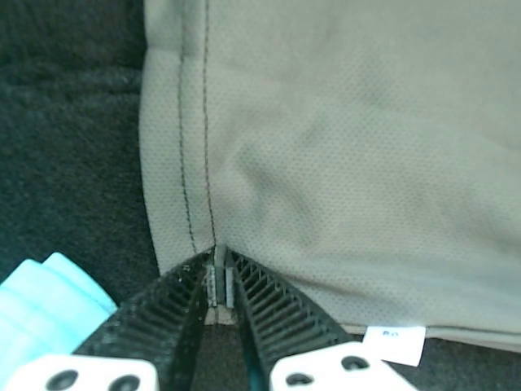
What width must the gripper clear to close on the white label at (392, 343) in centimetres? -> 1.4 centimetres
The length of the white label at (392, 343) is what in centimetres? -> 2.4 centimetres
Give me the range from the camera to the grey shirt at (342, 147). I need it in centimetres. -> 14.3 centimetres
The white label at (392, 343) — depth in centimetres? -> 15.4 centimetres
